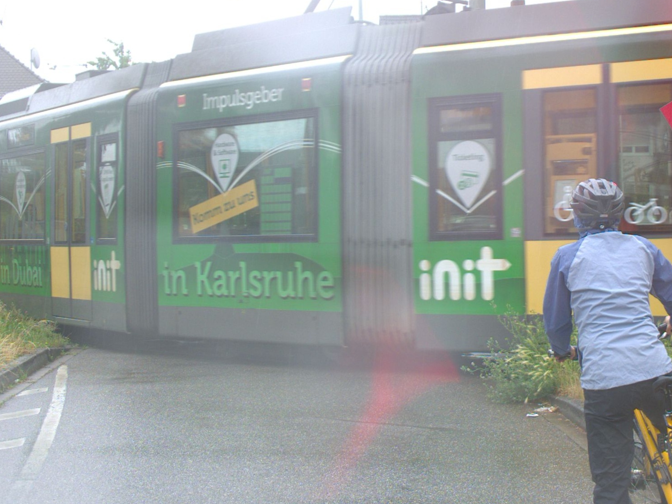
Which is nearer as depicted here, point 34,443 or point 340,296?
point 34,443

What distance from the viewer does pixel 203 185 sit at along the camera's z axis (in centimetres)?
1580

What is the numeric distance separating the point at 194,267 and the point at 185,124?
1.50 meters

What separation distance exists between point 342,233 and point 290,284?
0.89 metres

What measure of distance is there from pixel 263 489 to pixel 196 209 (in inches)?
312

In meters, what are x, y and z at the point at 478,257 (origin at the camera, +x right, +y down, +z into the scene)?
(1.25, 0.05, 13.71)

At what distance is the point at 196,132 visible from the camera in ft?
53.5

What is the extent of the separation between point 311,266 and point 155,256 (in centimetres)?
275

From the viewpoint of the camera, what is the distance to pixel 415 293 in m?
14.1

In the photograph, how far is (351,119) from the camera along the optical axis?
1460 centimetres

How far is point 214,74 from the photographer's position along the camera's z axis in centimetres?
1637

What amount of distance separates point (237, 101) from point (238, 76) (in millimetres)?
256

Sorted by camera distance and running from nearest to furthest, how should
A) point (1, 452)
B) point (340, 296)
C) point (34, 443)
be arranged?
1. point (1, 452)
2. point (34, 443)
3. point (340, 296)

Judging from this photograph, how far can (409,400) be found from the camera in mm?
12399

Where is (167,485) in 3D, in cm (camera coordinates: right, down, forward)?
(-96, 132, 886)

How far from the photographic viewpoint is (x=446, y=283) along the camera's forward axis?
1391 cm

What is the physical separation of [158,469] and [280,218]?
6.41 metres

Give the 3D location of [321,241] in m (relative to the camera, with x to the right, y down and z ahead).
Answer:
(-0.14, -0.10, 14.74)

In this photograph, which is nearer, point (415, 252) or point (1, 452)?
point (1, 452)

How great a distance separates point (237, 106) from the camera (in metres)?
15.8

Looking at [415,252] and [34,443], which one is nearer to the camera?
[34,443]

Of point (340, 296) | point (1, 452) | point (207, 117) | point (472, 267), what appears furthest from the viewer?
point (207, 117)

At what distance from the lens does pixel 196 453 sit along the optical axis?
32.9 feet
